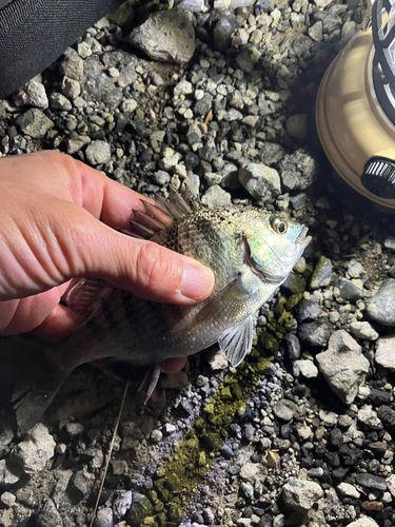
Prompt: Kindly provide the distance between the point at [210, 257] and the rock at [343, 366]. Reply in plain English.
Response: The straight-line distance between the point at [210, 257] and the rock at [343, 366] is 11.4 centimeters.

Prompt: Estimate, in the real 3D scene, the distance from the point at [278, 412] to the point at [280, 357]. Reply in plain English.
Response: Taking depth into account, the point at [278, 412] and the point at [280, 357] are 3.2 centimeters apart.

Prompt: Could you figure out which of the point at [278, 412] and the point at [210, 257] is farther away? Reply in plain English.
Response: Between the point at [278, 412] and the point at [210, 257], the more distant from the lens is the point at [278, 412].

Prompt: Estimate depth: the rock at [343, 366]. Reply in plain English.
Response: The rock at [343, 366] sits 33.6 centimeters from the camera.

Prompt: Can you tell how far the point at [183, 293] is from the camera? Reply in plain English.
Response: The range from the camera to the point at [183, 293] is 26.8 centimeters.

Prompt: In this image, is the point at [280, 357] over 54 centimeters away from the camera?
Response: No

